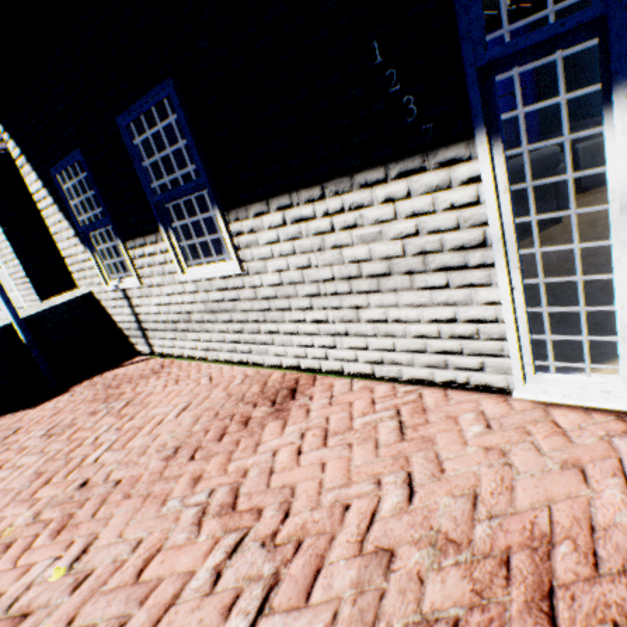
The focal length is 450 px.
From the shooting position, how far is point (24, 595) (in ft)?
7.61

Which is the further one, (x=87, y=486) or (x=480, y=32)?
(x=87, y=486)

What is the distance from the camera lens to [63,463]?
3724 millimetres

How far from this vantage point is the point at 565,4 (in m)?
9.91

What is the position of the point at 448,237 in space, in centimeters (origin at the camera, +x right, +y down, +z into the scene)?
(79, -43, 267)

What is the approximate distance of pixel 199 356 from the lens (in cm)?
531

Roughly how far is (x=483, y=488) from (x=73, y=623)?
2100 millimetres

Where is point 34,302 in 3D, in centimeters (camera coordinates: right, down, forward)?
(-549, -19, 884)

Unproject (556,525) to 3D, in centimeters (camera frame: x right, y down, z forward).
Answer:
(105, 92, 188)

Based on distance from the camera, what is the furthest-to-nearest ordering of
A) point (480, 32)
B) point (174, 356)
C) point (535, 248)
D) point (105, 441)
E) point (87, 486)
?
1. point (174, 356)
2. point (535, 248)
3. point (105, 441)
4. point (87, 486)
5. point (480, 32)

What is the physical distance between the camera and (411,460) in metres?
2.55

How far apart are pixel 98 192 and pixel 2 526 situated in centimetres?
351

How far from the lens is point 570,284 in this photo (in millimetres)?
4115

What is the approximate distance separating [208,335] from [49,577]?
2857mm

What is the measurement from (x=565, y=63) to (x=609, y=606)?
38.6ft

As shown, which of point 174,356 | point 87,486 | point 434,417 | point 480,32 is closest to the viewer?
point 480,32

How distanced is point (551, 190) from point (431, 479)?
5.00m

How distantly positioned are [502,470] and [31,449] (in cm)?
417

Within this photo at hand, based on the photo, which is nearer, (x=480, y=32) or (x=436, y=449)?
(x=480, y=32)

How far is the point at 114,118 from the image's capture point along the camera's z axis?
4400mm

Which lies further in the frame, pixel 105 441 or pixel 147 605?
pixel 105 441

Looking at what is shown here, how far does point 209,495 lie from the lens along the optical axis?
108 inches

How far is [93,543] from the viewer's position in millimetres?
2589
